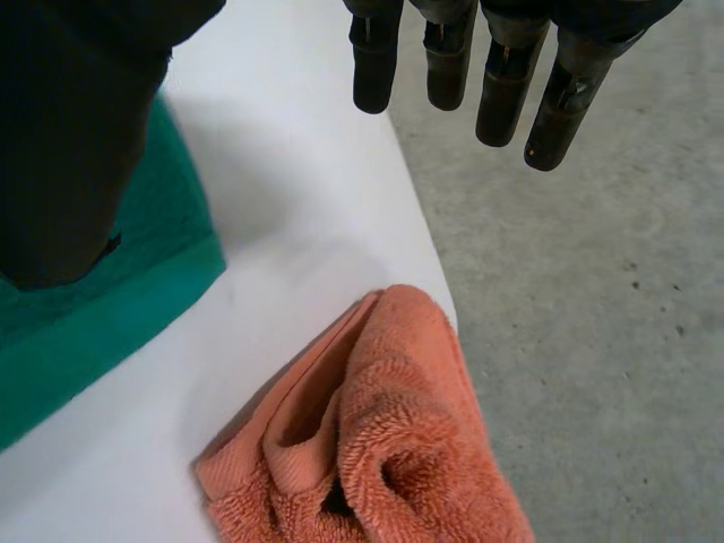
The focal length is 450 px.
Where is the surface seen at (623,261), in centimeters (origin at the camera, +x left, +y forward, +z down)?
(-30.1, 50.2, -0.7)

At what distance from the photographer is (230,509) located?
0.154 m

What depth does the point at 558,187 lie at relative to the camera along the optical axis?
1.632 ft

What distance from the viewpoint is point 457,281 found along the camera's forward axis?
22.70 inches

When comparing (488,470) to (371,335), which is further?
(371,335)

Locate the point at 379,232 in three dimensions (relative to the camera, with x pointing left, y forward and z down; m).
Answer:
(-0.019, 0.396, -0.031)

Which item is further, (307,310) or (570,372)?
(570,372)

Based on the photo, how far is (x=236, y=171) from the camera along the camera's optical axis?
23.0cm

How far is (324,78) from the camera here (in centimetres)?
36.9

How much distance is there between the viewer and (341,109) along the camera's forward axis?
1.272ft

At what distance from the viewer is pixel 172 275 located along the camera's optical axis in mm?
176

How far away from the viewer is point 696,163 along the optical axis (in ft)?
1.465

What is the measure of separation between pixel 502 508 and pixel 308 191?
0.688 ft

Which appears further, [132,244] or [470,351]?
[470,351]

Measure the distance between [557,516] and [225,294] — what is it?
67.8 centimetres

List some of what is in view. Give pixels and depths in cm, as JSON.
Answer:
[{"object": "crumpled orange towel", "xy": [373, 454], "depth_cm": 14.7}]

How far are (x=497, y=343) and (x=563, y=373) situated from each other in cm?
9.1

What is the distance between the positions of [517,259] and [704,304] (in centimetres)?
20.4
